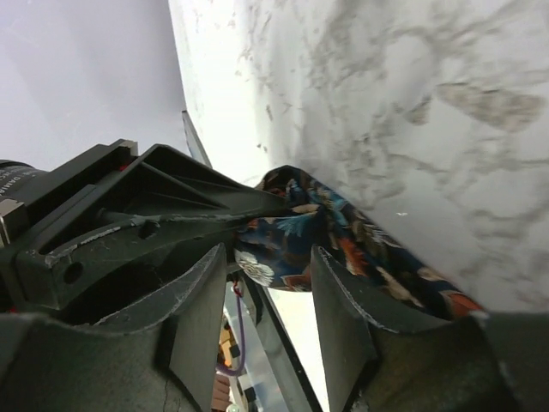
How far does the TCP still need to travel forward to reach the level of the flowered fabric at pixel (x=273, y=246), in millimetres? Roughly 6 mm.
